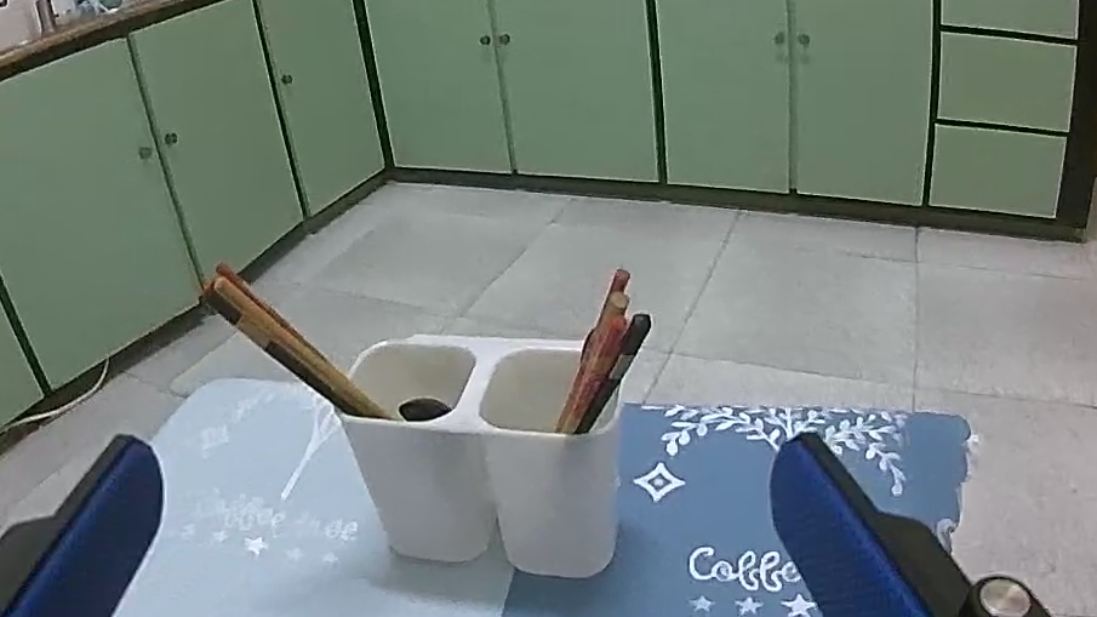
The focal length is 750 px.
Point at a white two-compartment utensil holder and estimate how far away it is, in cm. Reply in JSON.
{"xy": [475, 470], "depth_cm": 38.5}
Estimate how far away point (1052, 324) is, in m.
1.216
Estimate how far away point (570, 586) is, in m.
0.397
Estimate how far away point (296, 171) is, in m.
2.106
